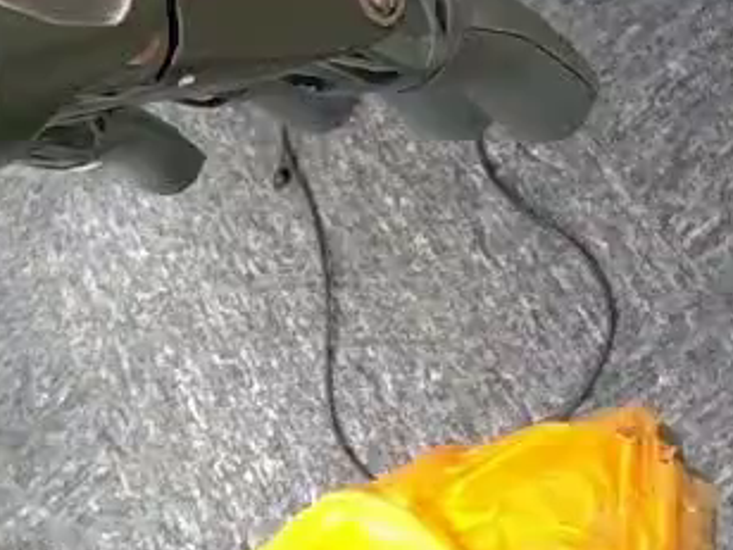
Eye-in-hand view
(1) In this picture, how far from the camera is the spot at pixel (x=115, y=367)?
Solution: 94.8 cm.
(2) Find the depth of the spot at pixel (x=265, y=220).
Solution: 89.0 cm.
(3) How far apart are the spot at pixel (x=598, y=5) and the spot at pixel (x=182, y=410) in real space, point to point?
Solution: 47.1 cm.
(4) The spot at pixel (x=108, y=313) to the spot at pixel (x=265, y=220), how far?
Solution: 19.8 cm.
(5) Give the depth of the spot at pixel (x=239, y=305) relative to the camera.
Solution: 88.2 cm.
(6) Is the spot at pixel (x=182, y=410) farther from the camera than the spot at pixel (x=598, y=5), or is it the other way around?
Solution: The spot at pixel (x=182, y=410).
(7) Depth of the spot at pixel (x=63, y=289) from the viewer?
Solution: 101.7 cm.
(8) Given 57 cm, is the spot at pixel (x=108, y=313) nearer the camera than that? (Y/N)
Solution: N.
